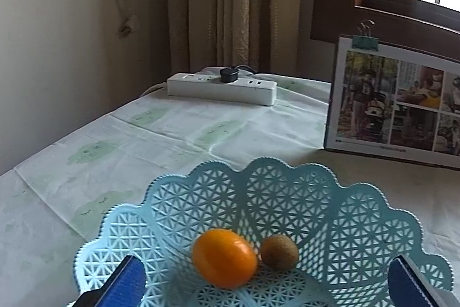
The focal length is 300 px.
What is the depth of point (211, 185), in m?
0.23
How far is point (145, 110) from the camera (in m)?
0.44
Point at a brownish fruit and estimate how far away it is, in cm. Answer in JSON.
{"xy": [279, 252], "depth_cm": 20.5}
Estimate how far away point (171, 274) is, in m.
0.19
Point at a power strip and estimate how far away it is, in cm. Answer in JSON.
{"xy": [246, 90], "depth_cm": 47.0}
